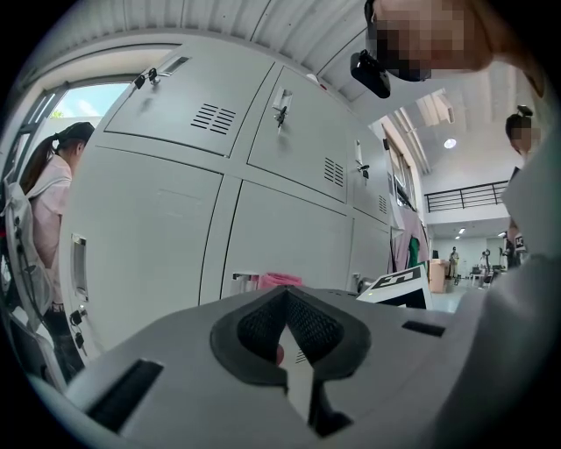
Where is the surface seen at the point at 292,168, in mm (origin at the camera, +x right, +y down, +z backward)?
(21, -108, -252)

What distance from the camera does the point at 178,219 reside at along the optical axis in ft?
0.52

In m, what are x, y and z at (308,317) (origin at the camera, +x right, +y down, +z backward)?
(0.018, 0.064, -0.077)

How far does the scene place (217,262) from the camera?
0.588 feet

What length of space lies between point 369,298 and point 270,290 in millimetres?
86

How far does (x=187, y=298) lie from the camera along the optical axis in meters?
0.15

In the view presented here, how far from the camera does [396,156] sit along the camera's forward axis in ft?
11.13

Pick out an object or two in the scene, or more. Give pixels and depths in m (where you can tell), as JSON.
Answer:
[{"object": "backpack", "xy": [24, 232]}, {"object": "cloth", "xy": [280, 280], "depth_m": 0.195}]

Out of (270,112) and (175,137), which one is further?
(270,112)

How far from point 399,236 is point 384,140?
74.30 inches

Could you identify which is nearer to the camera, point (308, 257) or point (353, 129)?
point (308, 257)

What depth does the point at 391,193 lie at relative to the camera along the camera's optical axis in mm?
1588

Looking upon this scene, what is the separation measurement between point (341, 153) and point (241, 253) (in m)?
0.36

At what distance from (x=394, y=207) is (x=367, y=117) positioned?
0.99 meters

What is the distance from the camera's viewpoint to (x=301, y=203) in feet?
0.83

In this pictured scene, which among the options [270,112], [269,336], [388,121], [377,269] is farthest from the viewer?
[388,121]

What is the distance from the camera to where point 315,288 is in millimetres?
257

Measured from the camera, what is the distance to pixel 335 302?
0.08 m
